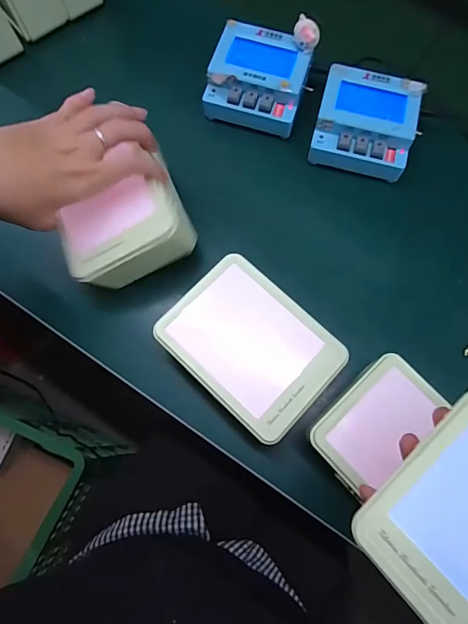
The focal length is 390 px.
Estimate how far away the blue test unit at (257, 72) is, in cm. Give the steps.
Edges: (269, 28), (242, 127)
Real size ≈ 11.4 cm
Apparent size = √((269 - 242)² + (127 - 28)²) = 103 px
Depth = focal length × real size / apparent size = 390 × 11.4 / 103 = 43.2 cm
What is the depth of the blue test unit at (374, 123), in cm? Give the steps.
Edges: (379, 72), (355, 173)
Real size ≈ 11.3 cm
Apparent size = √((379 - 355)² + (173 - 72)²) = 104 px
Depth = focal length × real size / apparent size = 390 × 11.3 / 104 = 42.4 cm
